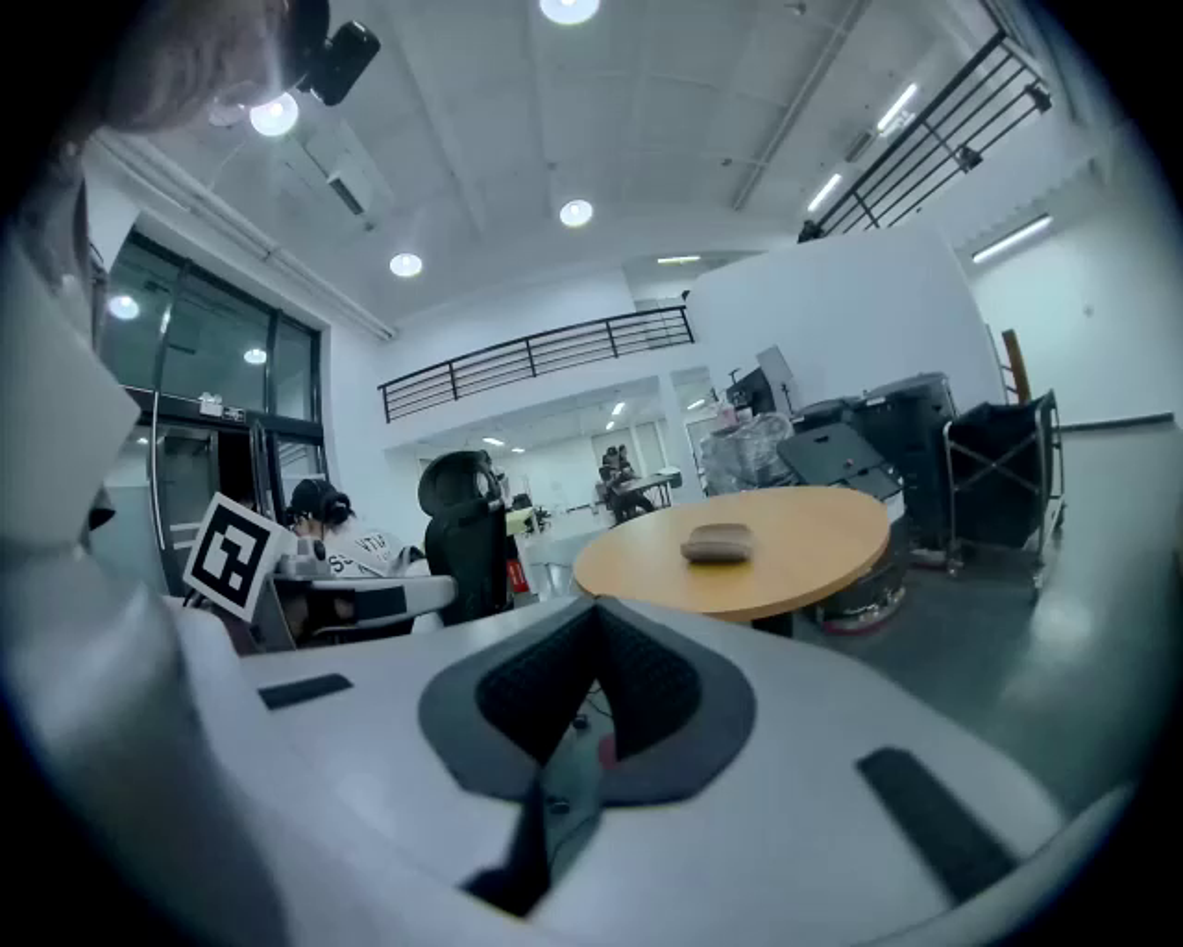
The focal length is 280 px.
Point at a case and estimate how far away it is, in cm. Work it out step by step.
Pixel: (719, 542)
Endpoints: (682, 544), (753, 544)
Apparent span = 753 - 682 = 71 px
Physical span ≈ 16.3 cm
Depth = focal length × physical span / apparent span = 280 × 16.3 / 71 = 64.3 cm
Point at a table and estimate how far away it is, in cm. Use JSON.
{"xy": [823, 539], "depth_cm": 53.4}
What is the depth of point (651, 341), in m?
4.87
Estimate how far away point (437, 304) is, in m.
4.73
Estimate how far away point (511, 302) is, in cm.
488.3
